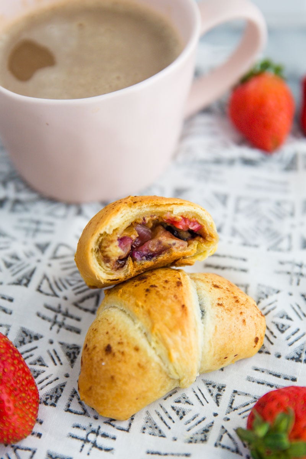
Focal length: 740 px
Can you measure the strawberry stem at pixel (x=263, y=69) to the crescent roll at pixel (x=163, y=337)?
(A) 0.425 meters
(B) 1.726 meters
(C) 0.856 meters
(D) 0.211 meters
(D)
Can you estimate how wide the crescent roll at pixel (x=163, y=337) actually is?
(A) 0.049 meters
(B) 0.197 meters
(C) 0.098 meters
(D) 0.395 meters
(A)
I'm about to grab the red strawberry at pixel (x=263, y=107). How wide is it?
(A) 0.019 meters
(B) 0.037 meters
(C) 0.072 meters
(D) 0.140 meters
(B)
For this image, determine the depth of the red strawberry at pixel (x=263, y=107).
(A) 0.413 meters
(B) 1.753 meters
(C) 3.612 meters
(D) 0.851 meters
(A)
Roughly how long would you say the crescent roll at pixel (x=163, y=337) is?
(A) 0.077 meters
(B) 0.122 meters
(A)
